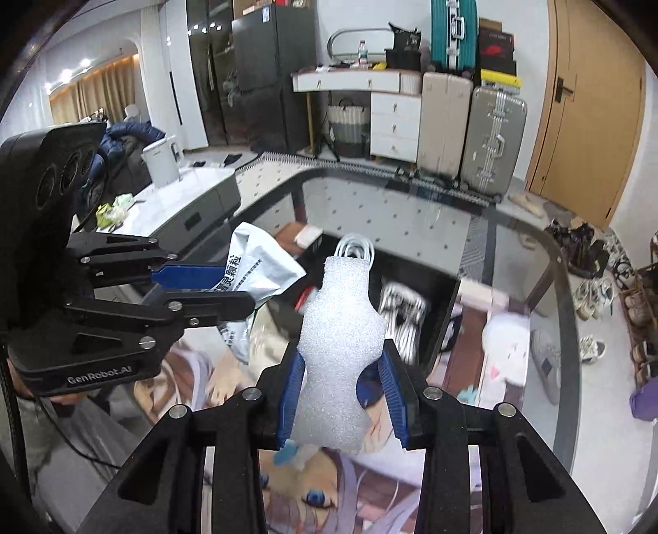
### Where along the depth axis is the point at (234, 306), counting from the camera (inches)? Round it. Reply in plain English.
Measured from the camera, the point at (234, 306) is 5 inches away.

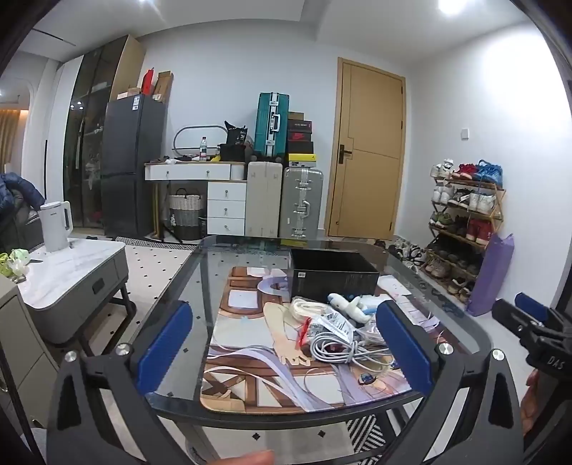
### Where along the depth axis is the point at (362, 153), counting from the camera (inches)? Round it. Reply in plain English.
Measured from the camera, the point at (362, 153) is 88 inches away.

